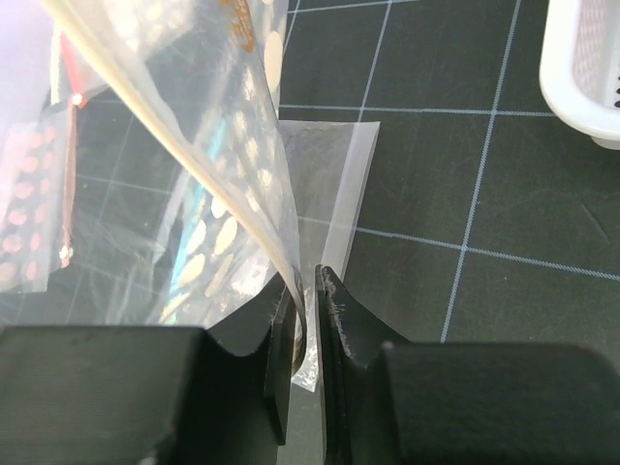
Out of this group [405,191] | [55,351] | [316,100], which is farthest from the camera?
[316,100]

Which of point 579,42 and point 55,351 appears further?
point 579,42

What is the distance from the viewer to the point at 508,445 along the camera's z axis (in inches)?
1.34

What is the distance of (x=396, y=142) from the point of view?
318mm

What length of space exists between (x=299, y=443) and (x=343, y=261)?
0.150 m

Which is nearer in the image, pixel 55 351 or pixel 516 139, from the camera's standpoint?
pixel 55 351

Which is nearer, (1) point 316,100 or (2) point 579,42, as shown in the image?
(2) point 579,42

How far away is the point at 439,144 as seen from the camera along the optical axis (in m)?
0.301

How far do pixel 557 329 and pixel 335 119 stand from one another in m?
0.240

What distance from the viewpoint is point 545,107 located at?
0.895ft

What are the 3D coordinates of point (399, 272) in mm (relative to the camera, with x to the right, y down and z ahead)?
(68, 32, 295)

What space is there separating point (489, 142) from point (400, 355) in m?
0.287

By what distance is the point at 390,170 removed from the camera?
0.315 meters

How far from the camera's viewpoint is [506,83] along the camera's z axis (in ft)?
0.946

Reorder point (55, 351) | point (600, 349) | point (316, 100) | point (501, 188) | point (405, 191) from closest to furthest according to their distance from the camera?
point (55, 351) < point (600, 349) < point (501, 188) < point (405, 191) < point (316, 100)

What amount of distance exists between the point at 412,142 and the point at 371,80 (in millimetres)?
75

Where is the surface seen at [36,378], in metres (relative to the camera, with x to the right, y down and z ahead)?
(-0.028, 0.015, 0.038)

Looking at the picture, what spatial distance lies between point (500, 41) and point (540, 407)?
0.335 meters

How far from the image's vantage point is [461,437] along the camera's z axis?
0.035 m

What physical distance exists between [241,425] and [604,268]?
0.266 meters

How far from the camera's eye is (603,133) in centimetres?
16.5

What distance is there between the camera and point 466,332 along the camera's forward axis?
266mm

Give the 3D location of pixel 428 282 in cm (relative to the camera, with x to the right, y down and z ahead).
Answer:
(8.8, 3.8, 28.4)
